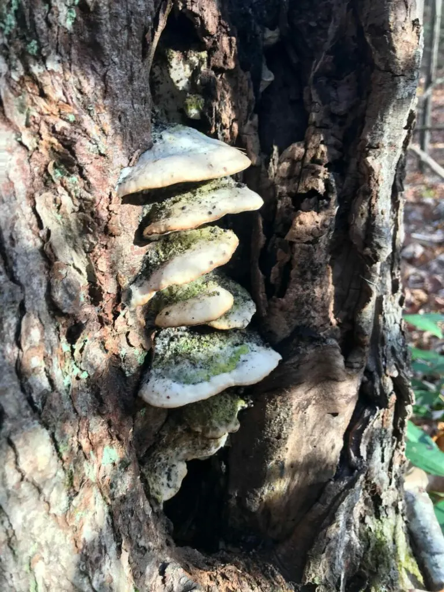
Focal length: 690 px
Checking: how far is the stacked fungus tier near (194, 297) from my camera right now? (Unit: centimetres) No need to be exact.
45 cm.
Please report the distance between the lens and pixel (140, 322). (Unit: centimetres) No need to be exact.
45 cm.
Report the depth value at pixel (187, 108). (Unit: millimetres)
486 mm.
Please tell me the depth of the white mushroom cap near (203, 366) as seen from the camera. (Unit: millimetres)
463 mm.
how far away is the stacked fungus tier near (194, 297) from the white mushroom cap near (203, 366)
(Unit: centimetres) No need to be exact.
5 cm.
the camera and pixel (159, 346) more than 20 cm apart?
Yes.
